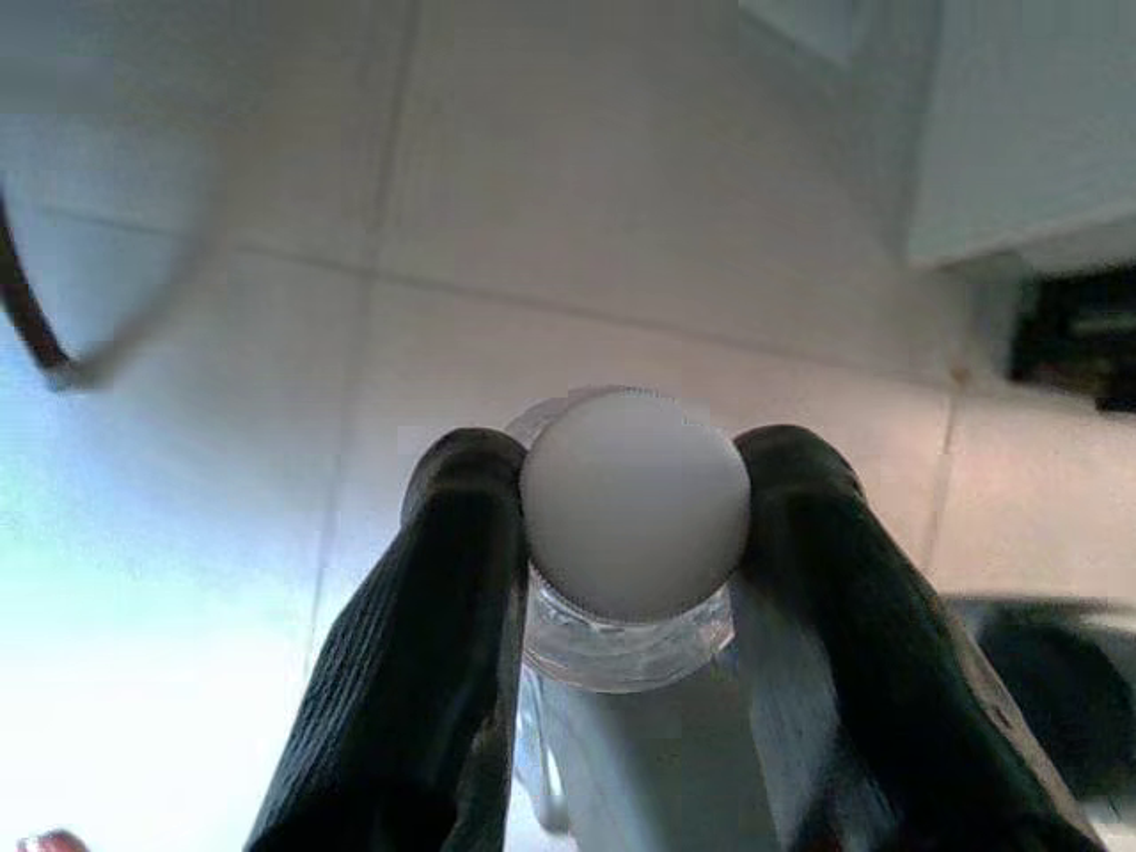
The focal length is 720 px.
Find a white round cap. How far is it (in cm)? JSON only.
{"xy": [632, 489], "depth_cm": 8.5}
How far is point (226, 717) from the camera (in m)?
0.61
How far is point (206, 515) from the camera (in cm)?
59.2
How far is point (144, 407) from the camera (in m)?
0.58
